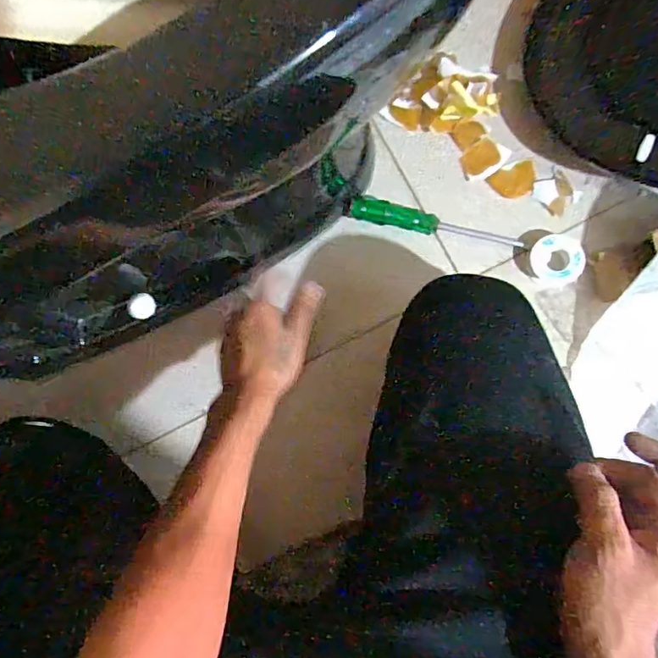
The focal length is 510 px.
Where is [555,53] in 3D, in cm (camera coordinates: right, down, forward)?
(23.9, -29.2, 56.3)

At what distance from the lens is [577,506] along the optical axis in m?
0.324

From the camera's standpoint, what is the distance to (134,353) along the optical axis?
0.530 metres

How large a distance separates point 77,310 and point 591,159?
0.550 meters

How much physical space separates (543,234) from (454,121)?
0.154 meters

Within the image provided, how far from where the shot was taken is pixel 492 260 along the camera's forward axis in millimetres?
559

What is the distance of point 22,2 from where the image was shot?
18.3cm

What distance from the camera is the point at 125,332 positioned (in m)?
0.519

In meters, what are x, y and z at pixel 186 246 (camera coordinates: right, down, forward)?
(-0.149, -0.086, 0.526)

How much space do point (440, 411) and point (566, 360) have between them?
201 mm

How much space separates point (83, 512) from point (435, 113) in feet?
1.790

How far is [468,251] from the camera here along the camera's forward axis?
562 millimetres

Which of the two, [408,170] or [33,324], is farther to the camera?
[408,170]

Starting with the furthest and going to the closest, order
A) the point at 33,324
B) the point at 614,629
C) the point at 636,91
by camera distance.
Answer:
the point at 636,91 > the point at 33,324 > the point at 614,629

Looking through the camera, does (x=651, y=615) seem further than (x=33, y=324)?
No

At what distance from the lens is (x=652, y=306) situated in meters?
0.516

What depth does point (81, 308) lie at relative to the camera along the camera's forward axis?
488 millimetres

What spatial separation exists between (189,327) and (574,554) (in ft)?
1.334

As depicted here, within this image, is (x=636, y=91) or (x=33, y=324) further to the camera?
(x=636, y=91)

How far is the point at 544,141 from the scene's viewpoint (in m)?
0.576

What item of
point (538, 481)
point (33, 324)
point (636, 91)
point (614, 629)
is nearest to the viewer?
point (614, 629)

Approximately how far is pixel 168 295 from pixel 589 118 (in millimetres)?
476

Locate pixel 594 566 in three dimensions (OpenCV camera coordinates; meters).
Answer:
(0.155, 0.139, 0.306)
